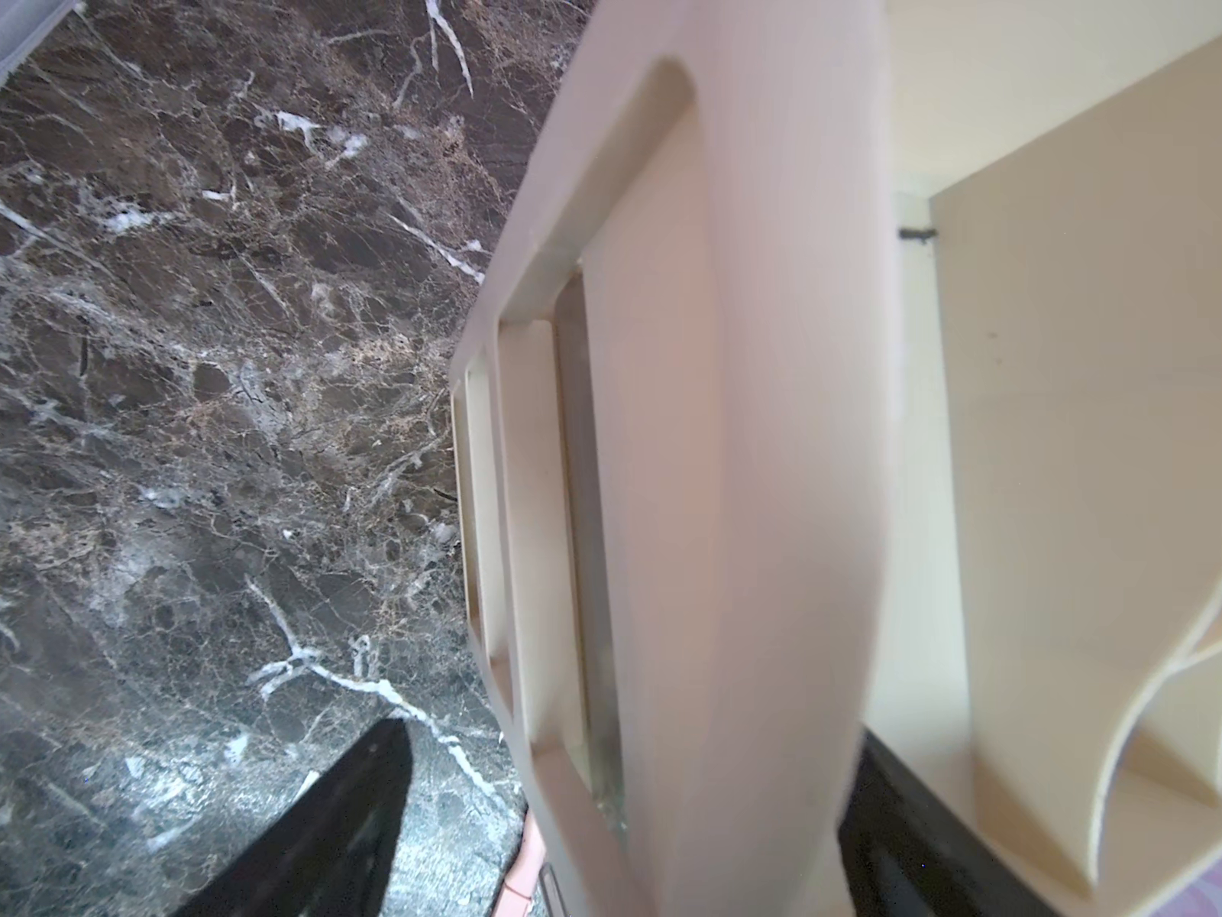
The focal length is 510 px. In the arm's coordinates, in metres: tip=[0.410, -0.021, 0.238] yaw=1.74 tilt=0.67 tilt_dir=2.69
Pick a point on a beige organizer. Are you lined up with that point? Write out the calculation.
Beige organizer: at (1110, 619)
Spot straight below the gripper: (453, 573)
Gap right in the image ≈ 0.080 m
Gap up in the image ≈ 0.023 m, ignoring height (the point only appears below the landing spot because of the viewpoint)
Image right, in the arm's axes = (cos(yaw), sin(yaw)) = (cos(1.74), sin(1.74)) = (-0.168, 0.986)
Image up, in the arm's axes = (-sin(yaw), cos(yaw)) = (-0.986, -0.168)
Move = gap right × image right + gap up × image up = 0.080 × (-0.168, 0.986) + 0.023 × (-0.986, -0.168) = (-0.036, 0.075) m
New position = tip + move = (0.410, -0.021) + (-0.036, 0.075) = (0.374, 0.054) m
Length of the move = √((-0.036)² + 0.075²) = 0.083 m
Lined up (within 0.02 m)? 0.083 ≥ 0.02, so no
